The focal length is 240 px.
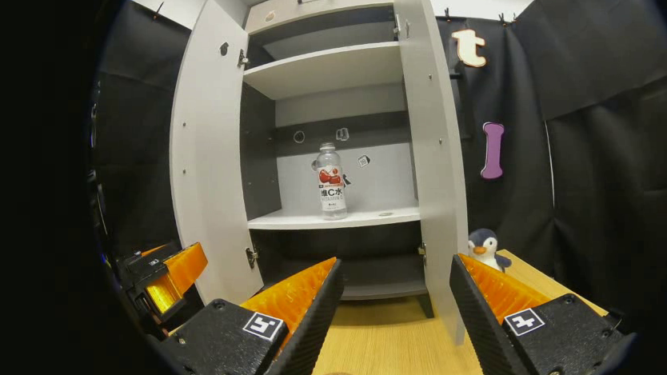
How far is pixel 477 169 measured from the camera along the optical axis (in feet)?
3.10

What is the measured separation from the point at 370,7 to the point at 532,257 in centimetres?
144.7

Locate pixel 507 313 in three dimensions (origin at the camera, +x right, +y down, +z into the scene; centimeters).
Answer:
(6.9, 6.4, 6.8)

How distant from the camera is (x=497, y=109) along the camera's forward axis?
0.89 metres

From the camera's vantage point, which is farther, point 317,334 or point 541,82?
point 541,82

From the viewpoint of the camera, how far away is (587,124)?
1.703 ft

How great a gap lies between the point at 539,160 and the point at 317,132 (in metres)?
1.05

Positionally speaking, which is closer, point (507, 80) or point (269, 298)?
point (269, 298)

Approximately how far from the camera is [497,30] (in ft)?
2.72

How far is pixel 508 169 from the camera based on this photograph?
906 mm

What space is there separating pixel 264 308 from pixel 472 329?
0.330ft

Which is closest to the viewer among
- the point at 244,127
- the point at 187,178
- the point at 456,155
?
the point at 456,155

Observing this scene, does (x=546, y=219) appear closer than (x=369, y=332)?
No

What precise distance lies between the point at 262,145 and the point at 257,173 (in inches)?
4.69

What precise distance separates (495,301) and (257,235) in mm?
776

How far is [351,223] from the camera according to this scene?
1.860 ft

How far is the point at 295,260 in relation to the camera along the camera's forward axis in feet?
3.11

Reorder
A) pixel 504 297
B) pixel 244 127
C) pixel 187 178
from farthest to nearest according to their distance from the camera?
pixel 244 127
pixel 187 178
pixel 504 297

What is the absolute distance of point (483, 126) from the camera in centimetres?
91.8

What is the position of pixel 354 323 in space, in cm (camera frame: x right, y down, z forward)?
(3.1, 42.0, 55.5)

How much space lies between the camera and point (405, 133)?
31.89 inches

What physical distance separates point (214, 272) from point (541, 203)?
1375 mm

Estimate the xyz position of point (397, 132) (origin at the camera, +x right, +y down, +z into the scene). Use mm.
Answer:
(220, -221, 817)
